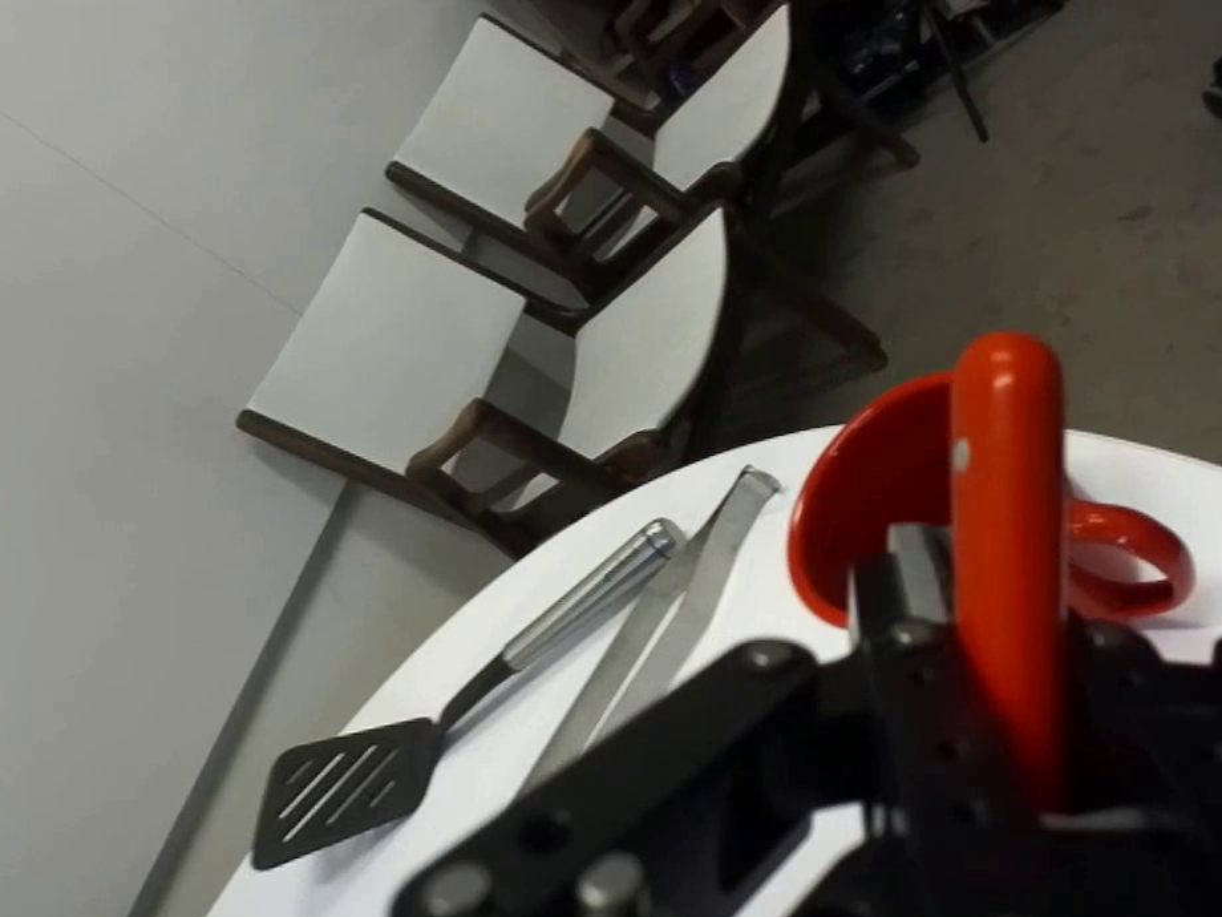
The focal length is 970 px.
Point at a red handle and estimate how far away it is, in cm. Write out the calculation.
Location: (1004, 390)
Edge pixels: (955, 573), (1061, 571)
Apparent size = sqrt((1061 - 955)**2 + (573 - 571)**2) = 106 px
Physical size ~ 1.3 cm
Depth = focal length * physical size / apparent size = 970 * 1.3 / 106 = 11.9 cm
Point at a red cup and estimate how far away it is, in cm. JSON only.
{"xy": [875, 487], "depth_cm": 34.1}
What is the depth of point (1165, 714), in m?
0.10
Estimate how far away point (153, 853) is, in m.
1.29
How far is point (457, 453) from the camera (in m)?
1.43
